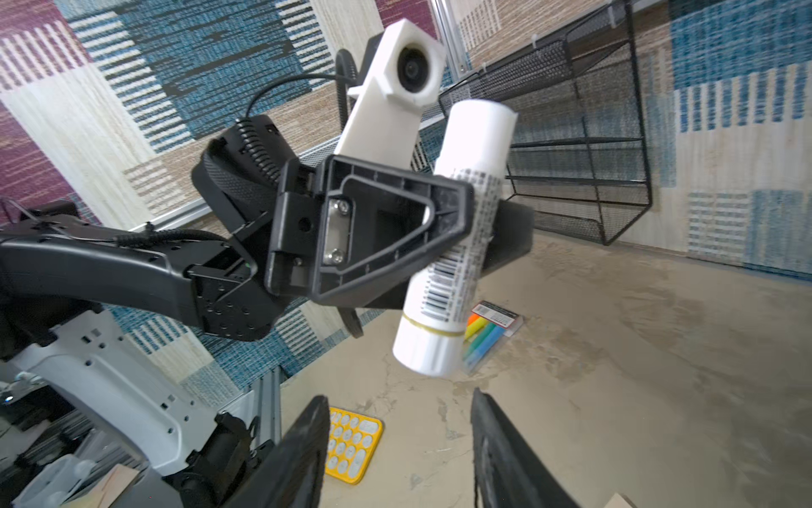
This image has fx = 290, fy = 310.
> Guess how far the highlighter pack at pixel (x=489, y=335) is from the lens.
~49.6 centimeters
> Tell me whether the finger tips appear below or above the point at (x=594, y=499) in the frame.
Above
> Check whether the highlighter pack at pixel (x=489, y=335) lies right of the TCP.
Yes
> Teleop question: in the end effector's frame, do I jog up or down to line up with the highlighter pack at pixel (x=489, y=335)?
Down
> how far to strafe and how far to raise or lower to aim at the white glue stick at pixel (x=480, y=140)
2.8 centimeters right and 7.5 centimeters up
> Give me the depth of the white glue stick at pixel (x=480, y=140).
~9.5 centimeters
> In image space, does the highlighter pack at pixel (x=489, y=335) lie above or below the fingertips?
Above
